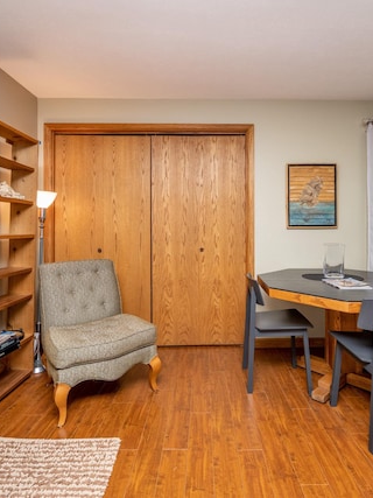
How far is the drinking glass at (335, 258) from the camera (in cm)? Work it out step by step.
Edges: (334, 242), (333, 278)
Actual size ≈ 28.5 cm
Size in the image = √((334 - 333)² + (278 - 242)²) = 36 px
Focal length ≈ 320 px
Distance from the camera = focal length × actual size / size in the image = 320 × 28.5 / 36 = 253.3 cm
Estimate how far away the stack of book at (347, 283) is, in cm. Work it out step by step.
Edges: (322, 281), (371, 288)
Actual size ≈ 34.4 cm
Size in the image = √((371 - 322)² + (288 - 281)²) = 49 px
Distance from the camera = focal length × actual size / size in the image = 320 × 34.4 / 49 = 224.7 cm
